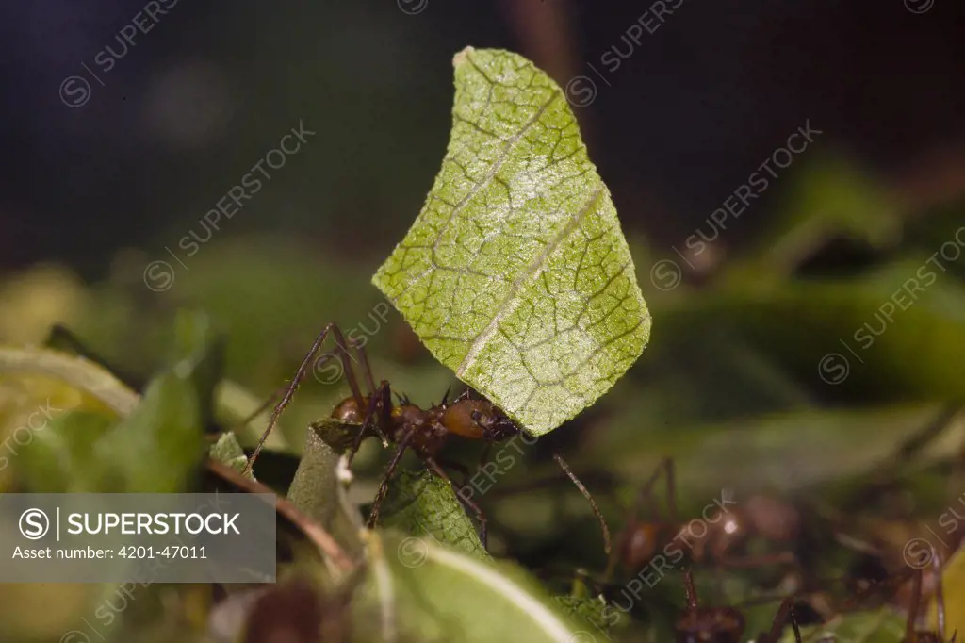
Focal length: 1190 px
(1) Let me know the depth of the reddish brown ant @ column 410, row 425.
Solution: around 2.0 inches
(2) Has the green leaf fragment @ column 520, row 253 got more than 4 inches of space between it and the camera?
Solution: no
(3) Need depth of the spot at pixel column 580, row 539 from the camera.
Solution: around 2.0 inches
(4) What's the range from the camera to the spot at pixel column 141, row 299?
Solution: around 2.4 inches
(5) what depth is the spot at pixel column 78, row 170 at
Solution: around 2.5 inches
